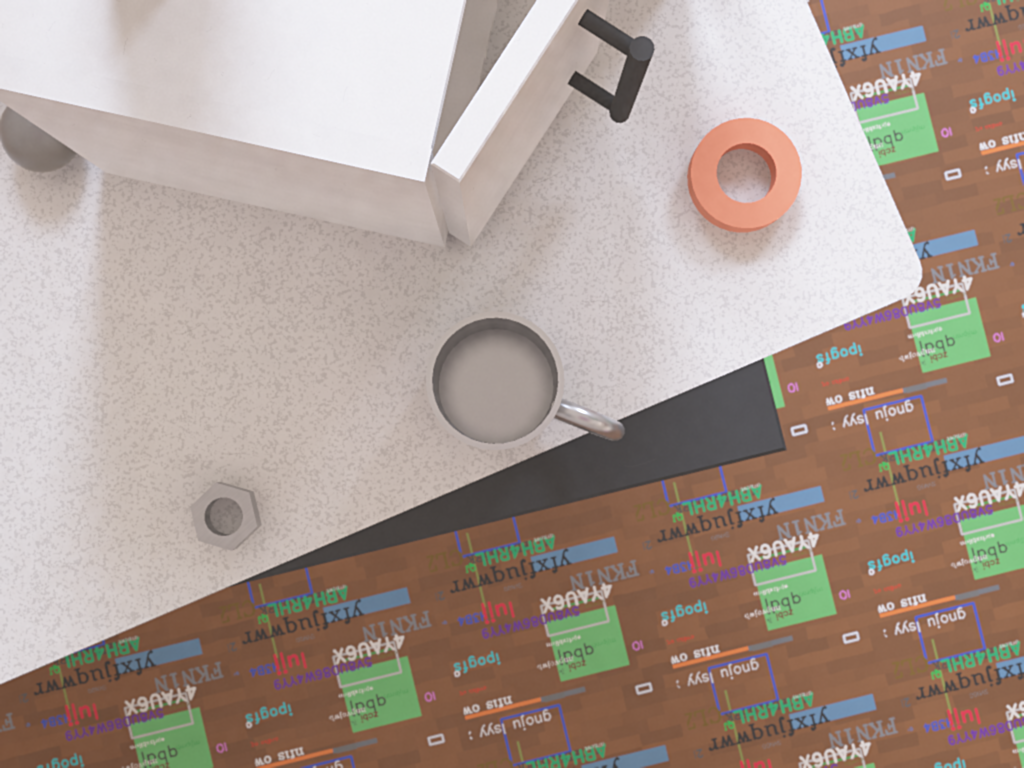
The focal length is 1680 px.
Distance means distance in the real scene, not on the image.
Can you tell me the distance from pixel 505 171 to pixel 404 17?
16.2 centimetres

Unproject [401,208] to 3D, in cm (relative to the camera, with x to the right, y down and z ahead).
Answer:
(-5.1, -8.2, 78.4)

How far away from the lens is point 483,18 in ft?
2.956

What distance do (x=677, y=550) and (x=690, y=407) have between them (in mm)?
707

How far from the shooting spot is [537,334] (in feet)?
2.706

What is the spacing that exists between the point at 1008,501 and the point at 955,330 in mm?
170

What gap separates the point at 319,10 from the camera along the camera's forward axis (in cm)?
68.3

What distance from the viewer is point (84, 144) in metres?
0.806

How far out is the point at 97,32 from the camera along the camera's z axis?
2.239 feet

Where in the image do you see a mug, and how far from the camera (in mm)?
(503, 384), 904 mm

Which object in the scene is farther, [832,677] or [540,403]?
[832,677]

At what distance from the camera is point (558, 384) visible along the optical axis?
820mm

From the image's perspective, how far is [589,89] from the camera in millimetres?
856

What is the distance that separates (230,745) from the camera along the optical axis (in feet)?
5.215

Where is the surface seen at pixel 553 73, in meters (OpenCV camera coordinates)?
(0.019, -0.141, 0.766)

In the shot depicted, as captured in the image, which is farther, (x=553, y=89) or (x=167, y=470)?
(x=167, y=470)

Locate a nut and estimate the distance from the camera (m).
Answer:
(206, 525), 0.888 m

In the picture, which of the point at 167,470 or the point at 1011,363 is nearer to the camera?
the point at 167,470

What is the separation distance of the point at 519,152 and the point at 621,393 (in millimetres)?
148
